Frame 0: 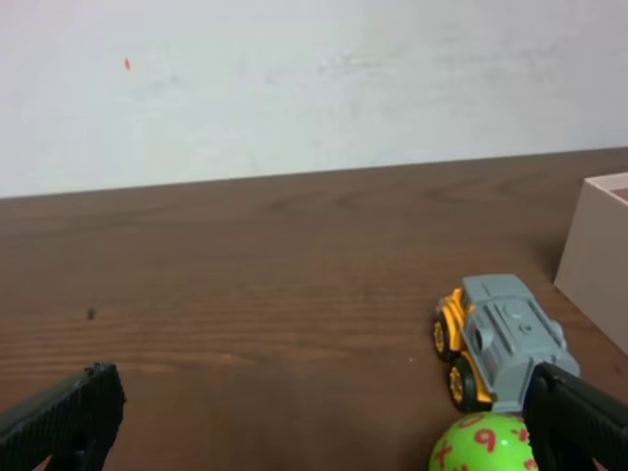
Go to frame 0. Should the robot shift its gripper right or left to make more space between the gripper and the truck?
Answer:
left
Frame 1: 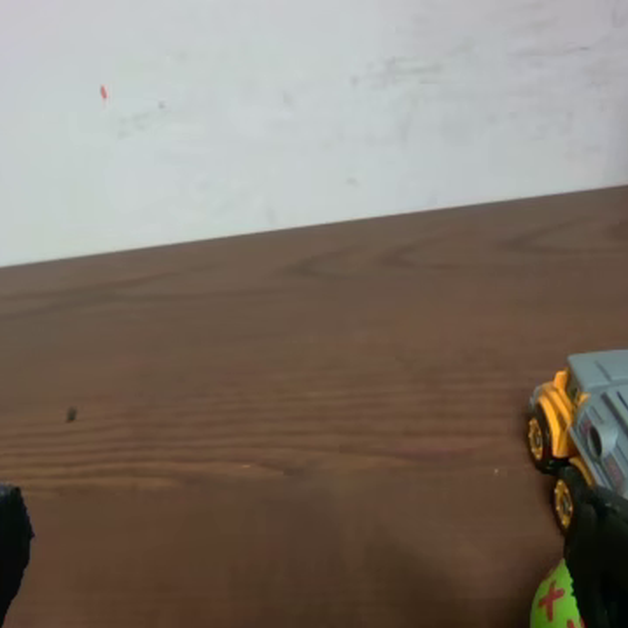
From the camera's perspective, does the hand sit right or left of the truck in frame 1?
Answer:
left
